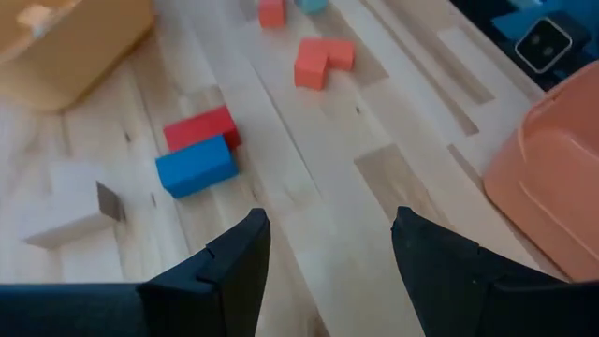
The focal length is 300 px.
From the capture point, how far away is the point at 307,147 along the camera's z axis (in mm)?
293

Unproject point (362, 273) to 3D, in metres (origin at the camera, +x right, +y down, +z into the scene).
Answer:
(0.048, 0.081, 0.241)

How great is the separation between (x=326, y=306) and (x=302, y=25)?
0.31 metres

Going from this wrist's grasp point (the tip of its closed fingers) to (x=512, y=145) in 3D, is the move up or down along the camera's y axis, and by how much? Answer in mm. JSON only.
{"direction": "up", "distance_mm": 38}

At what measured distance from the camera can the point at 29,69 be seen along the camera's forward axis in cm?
25.4

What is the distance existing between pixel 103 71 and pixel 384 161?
30.9 cm

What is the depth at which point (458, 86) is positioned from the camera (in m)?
0.33

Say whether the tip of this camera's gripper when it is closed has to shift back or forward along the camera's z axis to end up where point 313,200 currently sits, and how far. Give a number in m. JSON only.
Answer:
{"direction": "forward", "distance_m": 0.159}

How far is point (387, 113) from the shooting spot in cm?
31.1

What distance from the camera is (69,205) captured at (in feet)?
0.77

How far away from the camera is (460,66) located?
1.116ft

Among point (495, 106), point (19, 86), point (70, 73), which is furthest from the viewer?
point (495, 106)

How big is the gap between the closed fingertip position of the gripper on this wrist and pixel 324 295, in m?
0.15

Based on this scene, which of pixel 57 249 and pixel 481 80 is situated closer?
pixel 57 249

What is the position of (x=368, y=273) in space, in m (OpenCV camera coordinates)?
(0.053, 0.081, 0.241)

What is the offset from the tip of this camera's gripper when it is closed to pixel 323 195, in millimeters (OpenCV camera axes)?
(9, 2, 162)

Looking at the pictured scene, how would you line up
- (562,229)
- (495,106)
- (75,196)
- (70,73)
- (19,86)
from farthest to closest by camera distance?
1. (495,106)
2. (70,73)
3. (19,86)
4. (75,196)
5. (562,229)

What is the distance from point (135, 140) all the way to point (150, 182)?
0.166ft

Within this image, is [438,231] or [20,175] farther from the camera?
[20,175]

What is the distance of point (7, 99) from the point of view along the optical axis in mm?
316

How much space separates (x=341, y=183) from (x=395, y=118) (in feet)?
0.31

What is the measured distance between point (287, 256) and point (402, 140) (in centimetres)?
15.6

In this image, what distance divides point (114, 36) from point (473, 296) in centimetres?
38.0

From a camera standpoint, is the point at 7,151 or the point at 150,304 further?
the point at 7,151

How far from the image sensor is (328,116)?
1.014 feet

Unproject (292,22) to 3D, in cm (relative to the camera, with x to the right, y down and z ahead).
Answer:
(-1.2, -18.3, 37.1)

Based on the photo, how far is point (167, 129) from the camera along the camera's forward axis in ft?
0.87
